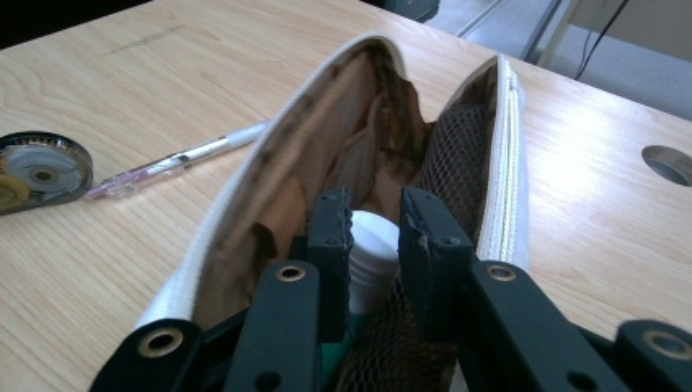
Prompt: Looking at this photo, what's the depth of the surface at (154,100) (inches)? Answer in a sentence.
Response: Along the camera's viewing axis, the surface at (154,100) is 11.6 in out.

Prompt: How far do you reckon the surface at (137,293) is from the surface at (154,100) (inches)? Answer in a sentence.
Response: Measured point to point, the surface at (137,293) and the surface at (154,100) are 6.9 in apart.

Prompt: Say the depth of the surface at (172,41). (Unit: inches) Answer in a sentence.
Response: The surface at (172,41) lies at roughly 14.1 in from the camera.

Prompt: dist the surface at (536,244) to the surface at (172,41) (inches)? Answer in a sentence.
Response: The distance from the surface at (536,244) to the surface at (172,41) is 14.9 in.

